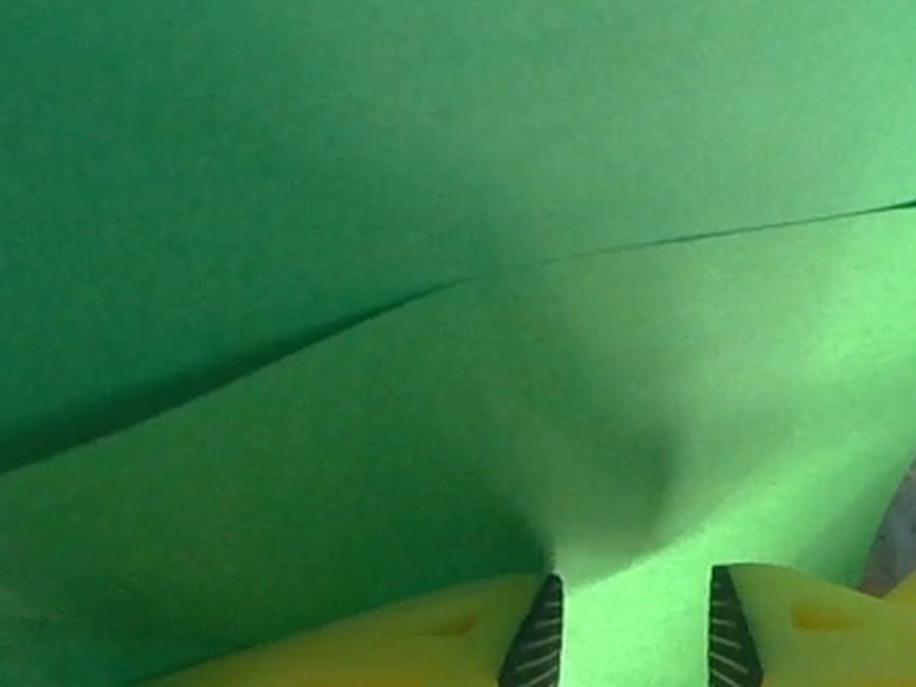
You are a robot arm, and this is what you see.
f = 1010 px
Fingertips to the green sheet at [643, 417]: how far, in millimetres?
Approximately 18 mm.
